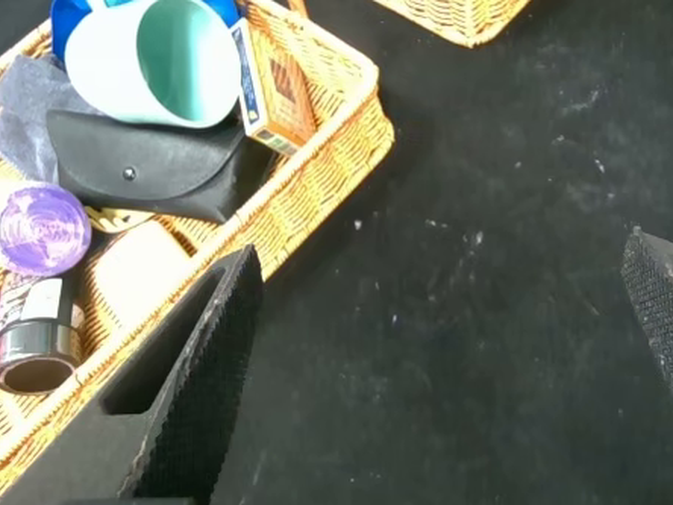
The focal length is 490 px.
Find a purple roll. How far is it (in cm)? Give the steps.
Pixel: (43, 235)
Opposite edges: (43, 185), (43, 275)
Span in the image = 275 - 185 = 90 px
Actual span ≈ 6.1 cm
Distance from the camera = focal length × actual span / span in the image = 490 × 6.1 / 90 = 33.2 cm
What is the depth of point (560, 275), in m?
0.318
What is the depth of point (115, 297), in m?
0.350
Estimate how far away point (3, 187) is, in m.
0.324
